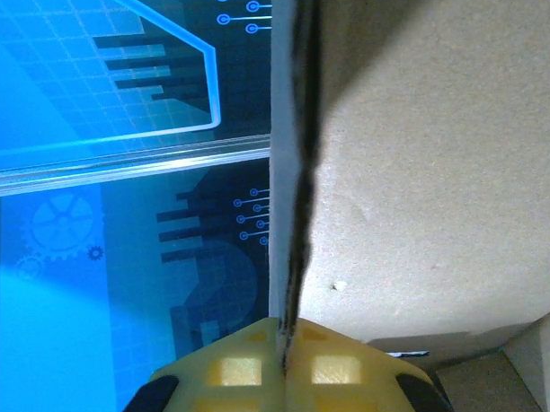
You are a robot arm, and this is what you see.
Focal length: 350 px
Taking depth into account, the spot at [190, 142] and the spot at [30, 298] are 42.6cm apart.
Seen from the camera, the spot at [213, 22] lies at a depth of 46.8cm.
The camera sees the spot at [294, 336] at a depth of 7.8cm.
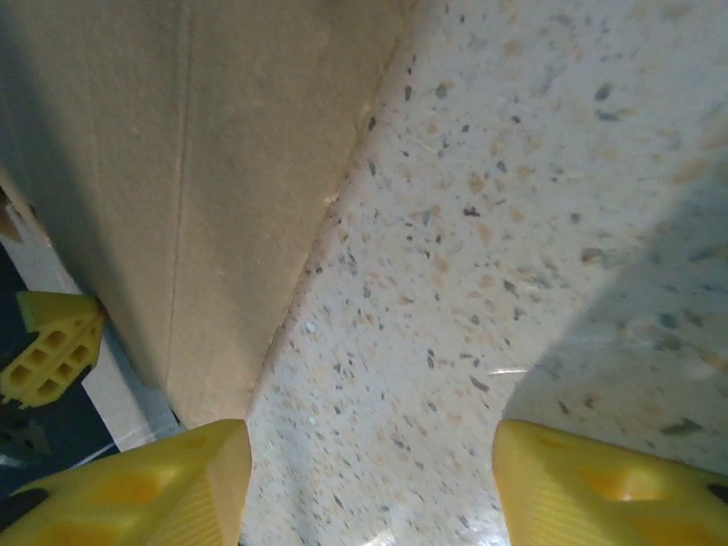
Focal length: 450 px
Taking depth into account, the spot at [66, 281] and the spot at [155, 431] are 13.9cm apart.
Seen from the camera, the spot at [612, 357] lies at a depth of 6.8cm.
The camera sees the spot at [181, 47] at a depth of 11.2cm.
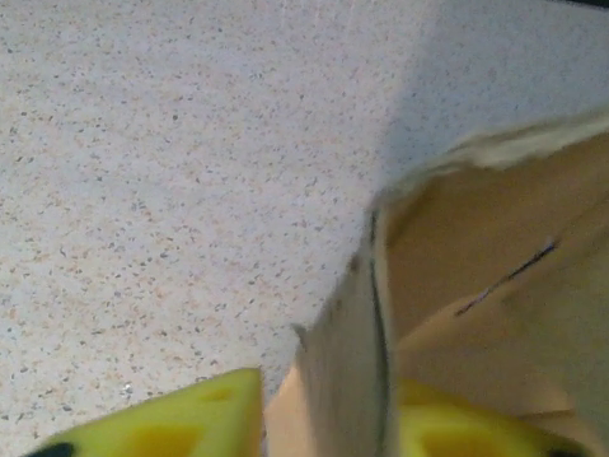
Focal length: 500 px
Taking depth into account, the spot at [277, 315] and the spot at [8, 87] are 24.8cm apart.
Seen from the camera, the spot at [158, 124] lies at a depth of 33.8cm.
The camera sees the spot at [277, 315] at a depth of 27.6cm.
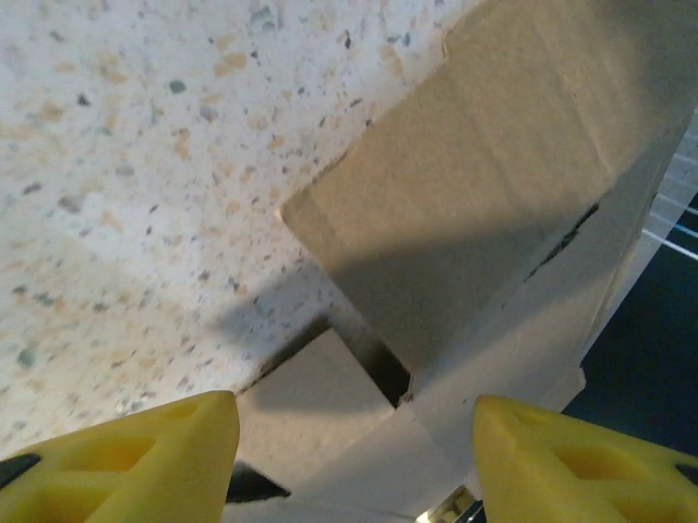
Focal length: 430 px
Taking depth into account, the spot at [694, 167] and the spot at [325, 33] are 33.4cm apart.
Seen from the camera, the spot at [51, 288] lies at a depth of 6.8cm.
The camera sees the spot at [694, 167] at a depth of 29.5cm.
